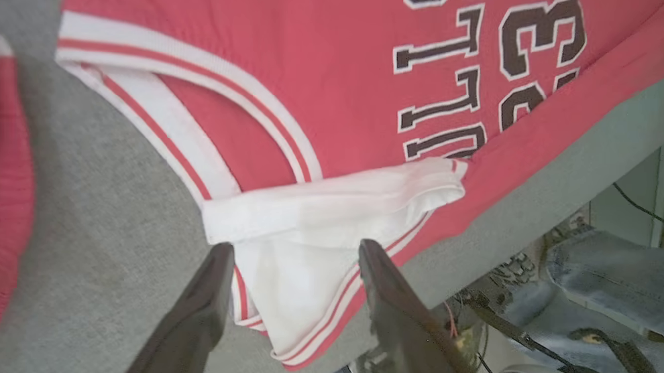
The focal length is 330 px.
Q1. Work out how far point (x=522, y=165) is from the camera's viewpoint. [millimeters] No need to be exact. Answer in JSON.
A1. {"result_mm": 236}

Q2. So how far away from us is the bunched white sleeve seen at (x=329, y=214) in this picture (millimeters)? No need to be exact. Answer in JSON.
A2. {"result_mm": 165}

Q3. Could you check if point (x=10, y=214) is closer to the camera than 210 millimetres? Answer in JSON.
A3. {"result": true}

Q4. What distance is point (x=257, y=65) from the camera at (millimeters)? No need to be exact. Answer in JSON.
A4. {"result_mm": 152}

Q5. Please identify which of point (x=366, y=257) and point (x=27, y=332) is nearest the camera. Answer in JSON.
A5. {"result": "point (x=366, y=257)"}

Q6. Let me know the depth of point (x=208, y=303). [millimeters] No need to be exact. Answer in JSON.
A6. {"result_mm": 73}

